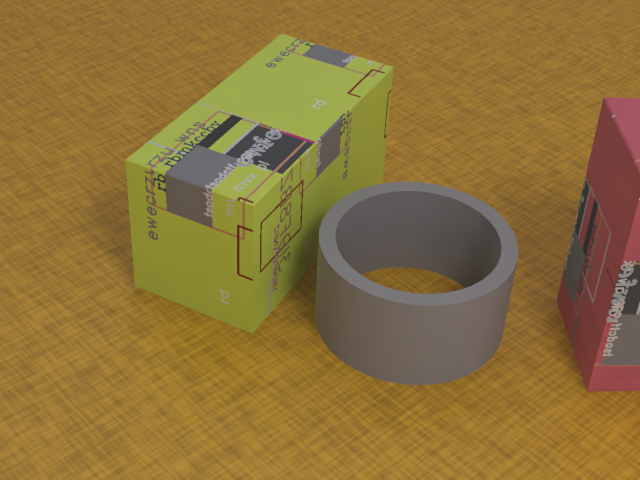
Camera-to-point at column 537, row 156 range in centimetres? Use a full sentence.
From where the picture was taken, the point at column 537, row 156 is about 66.0 centimeters away.
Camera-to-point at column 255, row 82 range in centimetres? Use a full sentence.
From where the picture was taken, the point at column 255, row 82 is about 56.3 centimeters away.
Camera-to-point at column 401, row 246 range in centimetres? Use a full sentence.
From where the picture was taken, the point at column 401, row 246 is about 56.6 centimeters away.
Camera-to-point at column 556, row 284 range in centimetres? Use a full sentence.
From where the picture was taken, the point at column 556, row 284 is about 56.9 centimeters away.
